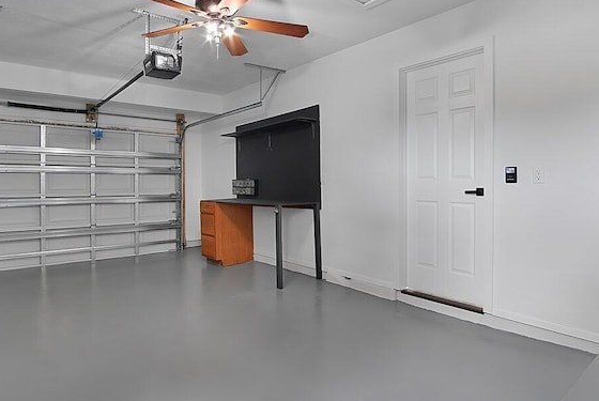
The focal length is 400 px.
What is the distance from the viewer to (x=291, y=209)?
16.9ft

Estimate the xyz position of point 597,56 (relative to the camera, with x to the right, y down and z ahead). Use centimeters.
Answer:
(194, -94, 262)

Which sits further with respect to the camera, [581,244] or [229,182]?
[229,182]

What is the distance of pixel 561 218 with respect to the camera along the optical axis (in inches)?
110

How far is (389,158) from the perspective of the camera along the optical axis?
3.91 meters

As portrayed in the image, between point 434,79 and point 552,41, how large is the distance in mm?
964

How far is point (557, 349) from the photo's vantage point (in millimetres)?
2748

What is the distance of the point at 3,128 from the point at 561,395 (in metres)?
6.43

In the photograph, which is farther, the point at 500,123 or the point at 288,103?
the point at 288,103

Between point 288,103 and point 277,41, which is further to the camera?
point 288,103

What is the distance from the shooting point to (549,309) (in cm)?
288

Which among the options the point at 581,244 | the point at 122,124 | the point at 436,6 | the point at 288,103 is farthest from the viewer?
the point at 122,124

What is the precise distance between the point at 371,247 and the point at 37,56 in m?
4.31

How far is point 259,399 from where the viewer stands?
6.90 ft

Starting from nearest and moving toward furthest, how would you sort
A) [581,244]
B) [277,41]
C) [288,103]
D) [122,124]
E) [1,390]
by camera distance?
[1,390], [581,244], [277,41], [288,103], [122,124]

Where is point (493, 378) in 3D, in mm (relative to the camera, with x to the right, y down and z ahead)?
(1118, 1023, 2347)

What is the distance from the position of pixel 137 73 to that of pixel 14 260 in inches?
120

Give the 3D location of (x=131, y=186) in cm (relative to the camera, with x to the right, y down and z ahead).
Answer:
(-270, -22, 623)

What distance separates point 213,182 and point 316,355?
4658mm

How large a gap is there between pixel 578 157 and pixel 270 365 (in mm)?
2447

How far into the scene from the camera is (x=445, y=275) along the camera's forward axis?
3559mm

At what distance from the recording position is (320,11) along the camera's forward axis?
335cm

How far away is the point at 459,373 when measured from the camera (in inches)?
94.2
